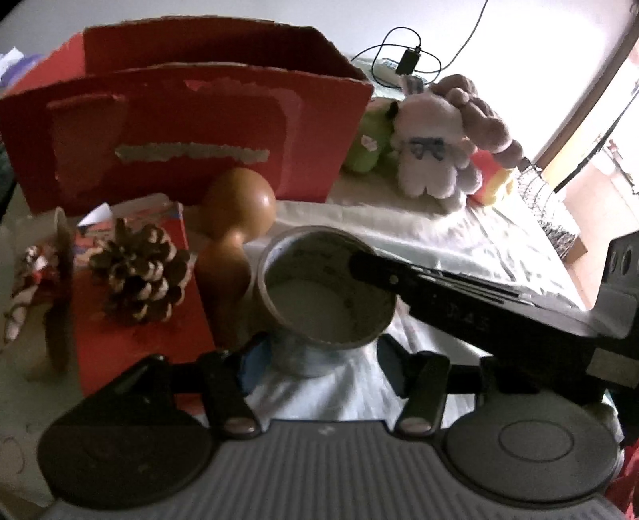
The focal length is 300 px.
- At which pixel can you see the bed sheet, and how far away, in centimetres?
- (459, 232), 29.2 centimeters
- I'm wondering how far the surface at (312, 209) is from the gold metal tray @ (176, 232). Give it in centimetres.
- I can't spot any gold metal tray.
